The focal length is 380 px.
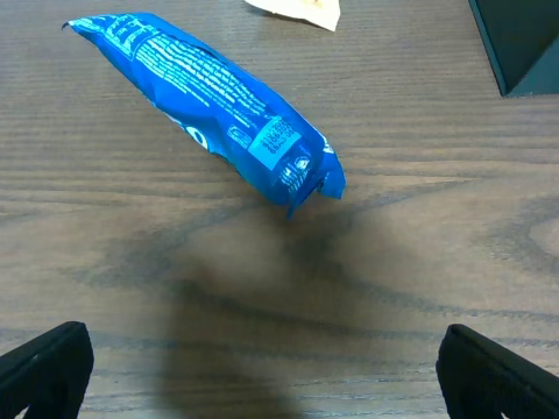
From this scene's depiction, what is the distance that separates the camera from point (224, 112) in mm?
190

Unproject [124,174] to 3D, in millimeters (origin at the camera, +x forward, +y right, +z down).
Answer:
(220, -92, -21)

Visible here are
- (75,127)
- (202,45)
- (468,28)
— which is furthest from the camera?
(468,28)

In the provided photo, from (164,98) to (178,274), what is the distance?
97 mm

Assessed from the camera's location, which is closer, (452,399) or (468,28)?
(452,399)

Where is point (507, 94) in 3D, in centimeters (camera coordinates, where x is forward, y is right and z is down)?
(24.2, 14.2, -7.2)

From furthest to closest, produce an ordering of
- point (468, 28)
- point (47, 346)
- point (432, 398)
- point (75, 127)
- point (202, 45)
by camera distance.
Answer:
1. point (468, 28)
2. point (75, 127)
3. point (202, 45)
4. point (432, 398)
5. point (47, 346)

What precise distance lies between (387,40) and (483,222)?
0.449 feet

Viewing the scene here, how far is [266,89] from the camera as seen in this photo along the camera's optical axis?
195 mm

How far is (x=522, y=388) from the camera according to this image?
0.220ft

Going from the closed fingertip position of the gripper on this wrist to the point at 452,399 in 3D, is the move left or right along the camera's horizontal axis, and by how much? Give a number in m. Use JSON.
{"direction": "right", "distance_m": 0.046}

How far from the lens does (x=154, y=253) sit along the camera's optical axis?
20.3 centimetres

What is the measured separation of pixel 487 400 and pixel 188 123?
0.18 metres

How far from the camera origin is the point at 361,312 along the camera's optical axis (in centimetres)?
19.3

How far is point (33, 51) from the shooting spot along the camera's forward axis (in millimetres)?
254

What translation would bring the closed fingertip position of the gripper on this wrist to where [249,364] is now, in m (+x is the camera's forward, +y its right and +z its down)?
(0.088, -0.009, 0.042)

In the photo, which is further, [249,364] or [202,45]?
[202,45]

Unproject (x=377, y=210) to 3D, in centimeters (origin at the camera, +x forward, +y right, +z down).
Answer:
(21.4, 5.4, 0.0)

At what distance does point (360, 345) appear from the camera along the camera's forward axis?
7.38 inches

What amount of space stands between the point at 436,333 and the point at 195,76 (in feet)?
0.59

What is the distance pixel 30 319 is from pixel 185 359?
0.09m

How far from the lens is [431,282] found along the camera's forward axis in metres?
0.20

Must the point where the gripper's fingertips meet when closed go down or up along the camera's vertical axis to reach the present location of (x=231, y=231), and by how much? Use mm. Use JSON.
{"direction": "up", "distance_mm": 22}

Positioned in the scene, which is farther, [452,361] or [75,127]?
[75,127]

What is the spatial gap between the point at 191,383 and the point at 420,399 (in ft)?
0.36

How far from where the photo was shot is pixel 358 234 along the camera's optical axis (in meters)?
0.21

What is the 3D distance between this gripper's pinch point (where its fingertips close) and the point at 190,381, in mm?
105
